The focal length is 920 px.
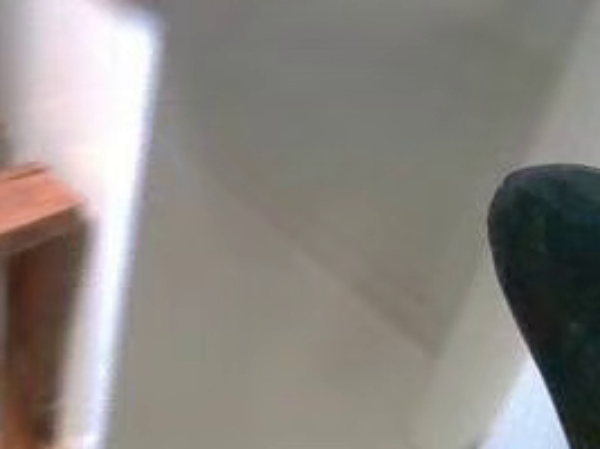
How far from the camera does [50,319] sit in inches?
16.66

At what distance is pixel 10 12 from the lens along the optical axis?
0.37 metres

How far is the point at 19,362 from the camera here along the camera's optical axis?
17.15 inches

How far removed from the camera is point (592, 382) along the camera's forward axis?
91 mm

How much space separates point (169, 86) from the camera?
332 mm

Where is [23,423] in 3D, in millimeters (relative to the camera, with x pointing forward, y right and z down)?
(467, -141, 102)

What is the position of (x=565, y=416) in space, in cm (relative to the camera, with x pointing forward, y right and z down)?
(9.7, 2.5, 1.8)

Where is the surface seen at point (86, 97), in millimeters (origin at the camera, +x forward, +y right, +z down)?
(354, -84, -50)

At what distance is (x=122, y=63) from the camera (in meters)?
0.33

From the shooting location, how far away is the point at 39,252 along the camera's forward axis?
1.281ft

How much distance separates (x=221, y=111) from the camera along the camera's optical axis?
0.36m

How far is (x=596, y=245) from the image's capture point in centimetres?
8.8
